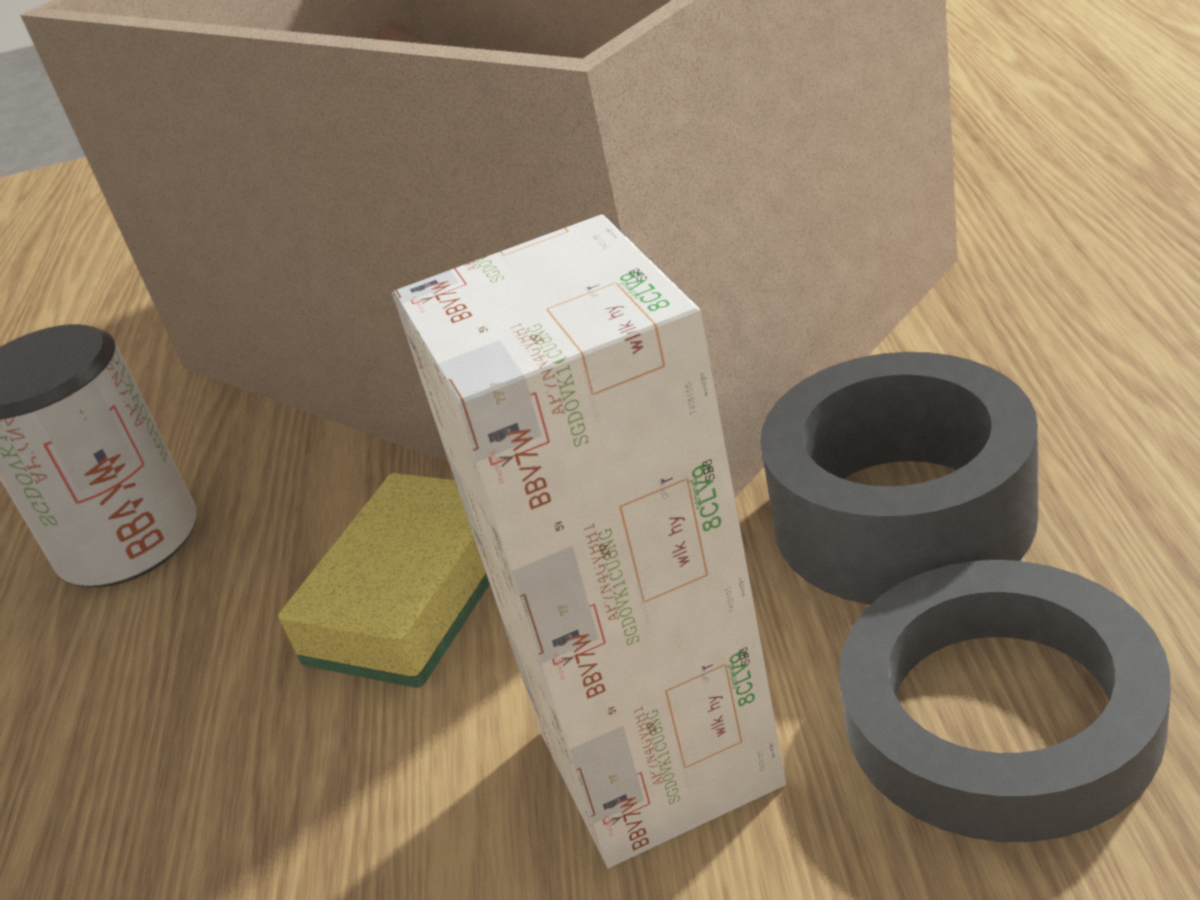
Camera-to-box seen at x=604, y=524 range in metres? Answer in JSON.
Answer: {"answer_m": 0.381}
Next: the sponge seen at x=391, y=586 or the surface at x=918, y=154, which is closer to the camera? Answer in JSON.
Answer: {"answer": "sponge seen at x=391, y=586"}
Checking: how far is the can seen at x=88, y=458 from my camera right now in metres? Answer in JSON.
Answer: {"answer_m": 0.605}
Compute the norm of the vector from the surface at x=336, y=658 to the box seen at x=604, y=524. Report lengths in metres. Answer in JSON.
Answer: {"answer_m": 0.220}
What's the camera's distance to the surface at x=838, y=279 in metres? Answer in JSON.
Answer: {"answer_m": 0.631}
How far is the can seen at x=88, y=458 to the sponge seen at x=391, y=586 in metres? Answer in JSON.
Answer: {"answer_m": 0.163}
Estimate how far from the lens the surface at x=962, y=207 is. Report lengths in metres. Answer in JSON.
Answer: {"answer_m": 0.776}
